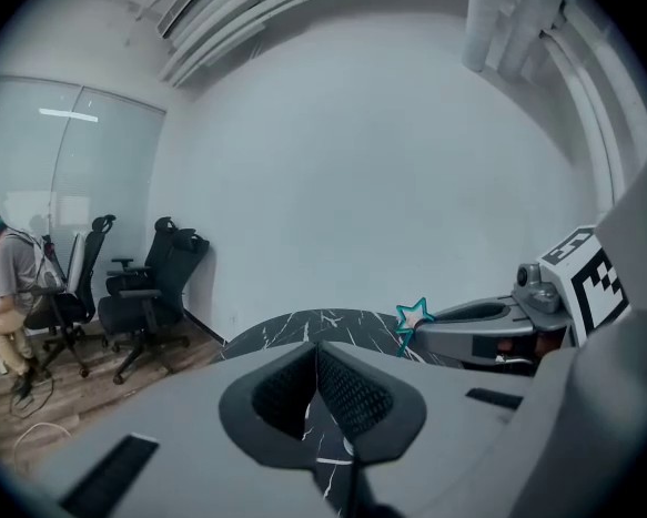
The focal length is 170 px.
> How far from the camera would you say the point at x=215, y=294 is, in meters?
1.260 m
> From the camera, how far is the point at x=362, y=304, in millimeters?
767 mm
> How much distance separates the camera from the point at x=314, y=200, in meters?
0.824 m
